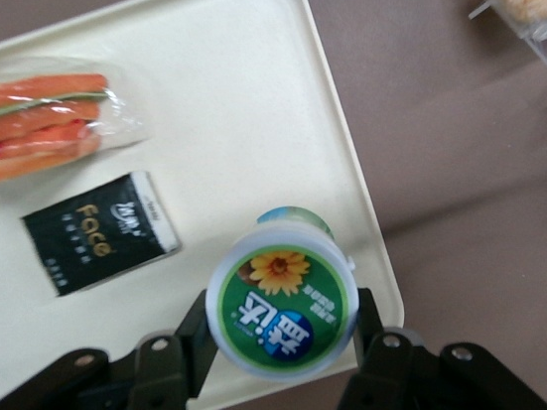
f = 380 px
Find the black packet and give the pixel.
(x=99, y=231)
Locate the cap with one point.
(x=285, y=334)
